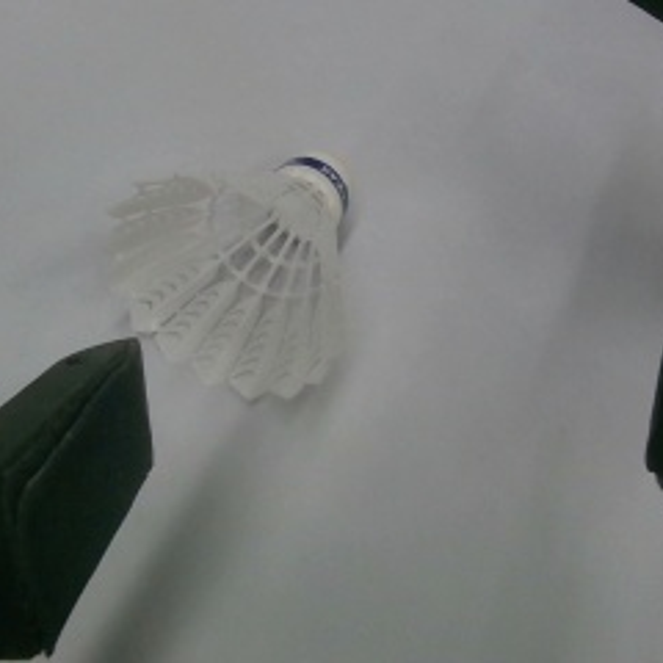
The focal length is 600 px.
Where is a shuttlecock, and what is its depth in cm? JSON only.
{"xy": [238, 283], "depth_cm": 18.4}
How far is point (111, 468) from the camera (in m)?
0.082
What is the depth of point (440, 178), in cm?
23.3
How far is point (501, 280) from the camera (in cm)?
21.5
